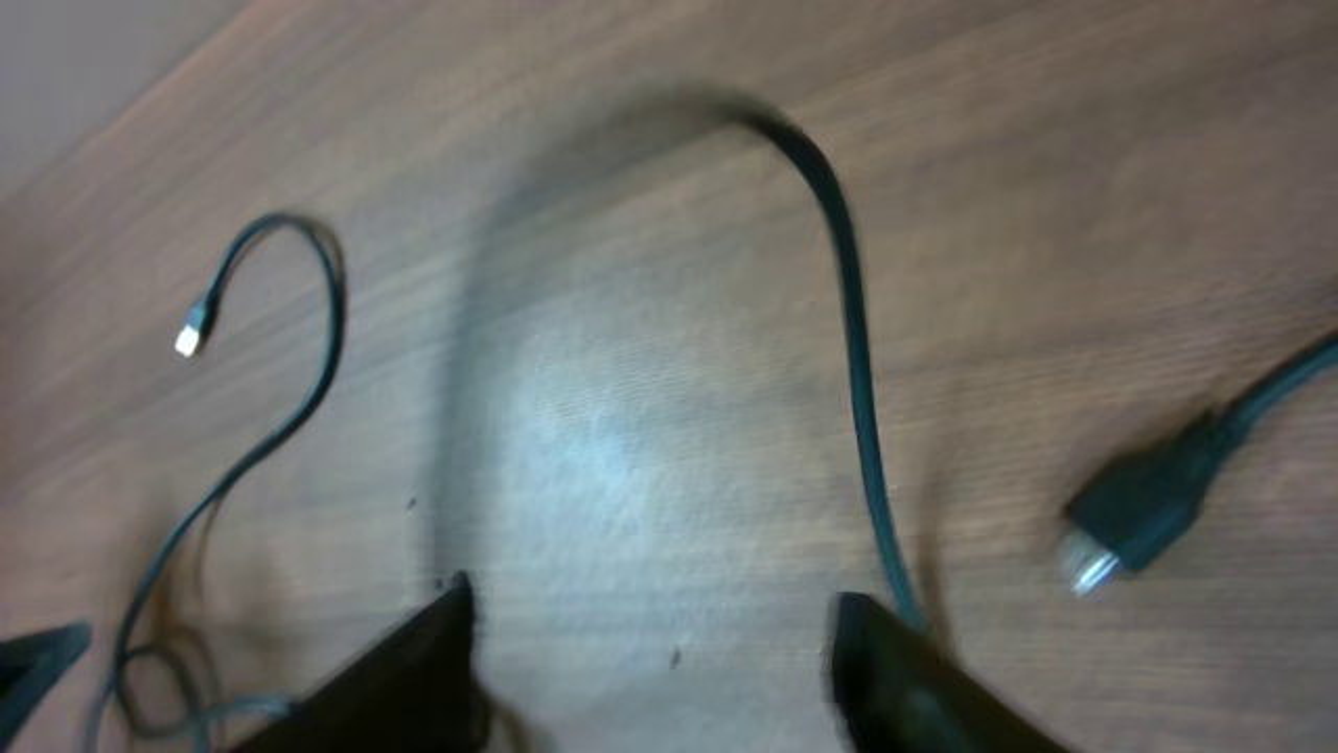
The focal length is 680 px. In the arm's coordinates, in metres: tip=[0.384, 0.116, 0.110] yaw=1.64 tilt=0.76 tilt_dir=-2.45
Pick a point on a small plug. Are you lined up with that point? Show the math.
Small plug: at (1136, 509)
Going straight down, the gripper lands at: (860, 554)
Gap right in the image ≈ 0.068 m
Gap up in the image ≈ 0.014 m
Image right, in the arm's axes = (cos(yaw), sin(yaw)) = (cos(1.64), sin(1.64)) = (-0.069, 0.998)
Image up, in the arm's axes = (-sin(yaw), cos(yaw)) = (-0.998, -0.069)
Move = gap right · image right + gap up · image up = 0.068 · (-0.069, 0.998) + 0.014 · (-0.998, -0.069) = (-0.019, 0.067) m
Goal = tip + move = (0.384, 0.116) + (-0.019, 0.067) = (0.365, 0.183) m
Distance to move = √((-0.019)² + 0.067²) = 0.070 m
Lined up (within 0.02 m)? 0.070 ≥ 0.02, so no
